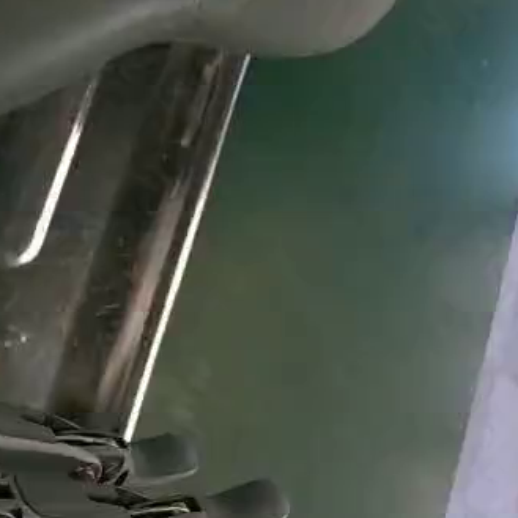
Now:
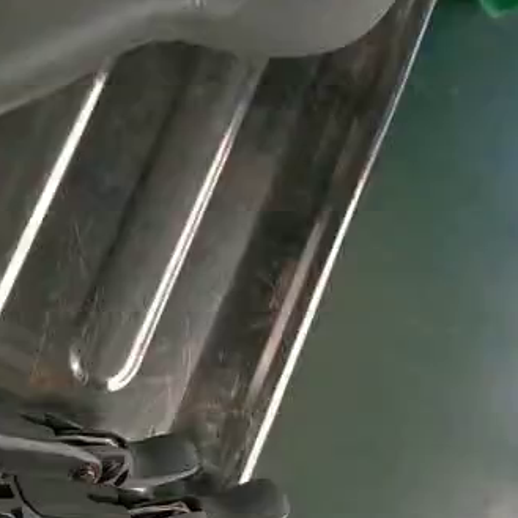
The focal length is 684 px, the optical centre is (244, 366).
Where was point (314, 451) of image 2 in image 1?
[234, 379]
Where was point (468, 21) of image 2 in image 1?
out of view
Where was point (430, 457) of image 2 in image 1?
[354, 390]
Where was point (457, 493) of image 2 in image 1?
[385, 426]
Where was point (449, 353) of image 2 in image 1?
[361, 289]
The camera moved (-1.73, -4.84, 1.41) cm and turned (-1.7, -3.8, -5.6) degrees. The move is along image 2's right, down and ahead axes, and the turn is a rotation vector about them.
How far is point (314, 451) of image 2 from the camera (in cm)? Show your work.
Same point in image 1: (234, 379)
Lens distortion: small
With the camera's turn undone = (234, 379) rotated by (1.7, 3.8, 5.6) degrees = (279, 360)
Parallax in y = 360 - 451 = -91 px
Pixels from centre = 360 - 366 = -6 px
Depth = (focal length × move down - pixels from centre × move ahead) / parallax = (684 × (-4.84) - (-6) × 1.41) / (-91) = (-3310.56 - (-8.46)) / (-91) = -3302.1 / (-91) = 36.3 cm
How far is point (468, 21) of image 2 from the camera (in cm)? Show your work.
Same point in image 1: out of view, so can't triangulate
Depth ≈ 40.4 cm
